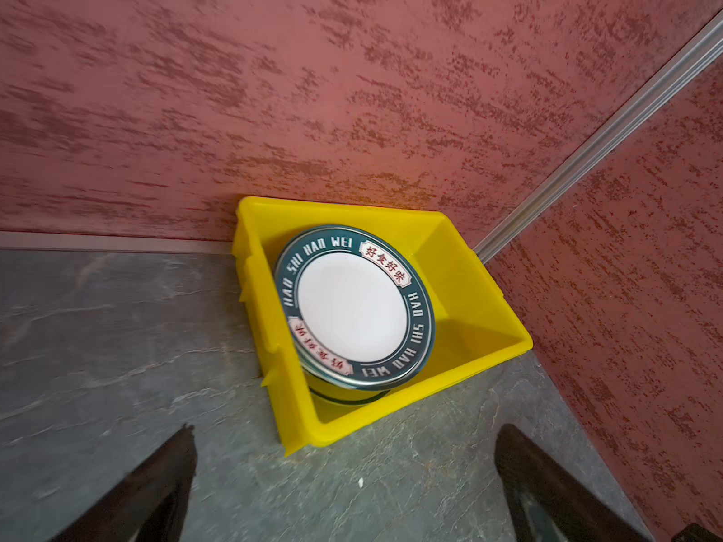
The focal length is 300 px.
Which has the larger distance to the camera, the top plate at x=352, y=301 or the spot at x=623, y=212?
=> spot at x=623, y=212
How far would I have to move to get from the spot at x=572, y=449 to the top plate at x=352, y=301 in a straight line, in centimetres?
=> 44.6
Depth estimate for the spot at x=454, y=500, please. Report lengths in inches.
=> 14.1
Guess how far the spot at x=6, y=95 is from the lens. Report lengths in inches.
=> 8.9
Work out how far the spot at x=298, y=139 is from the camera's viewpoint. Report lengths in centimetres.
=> 34.8
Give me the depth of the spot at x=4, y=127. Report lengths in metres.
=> 0.240
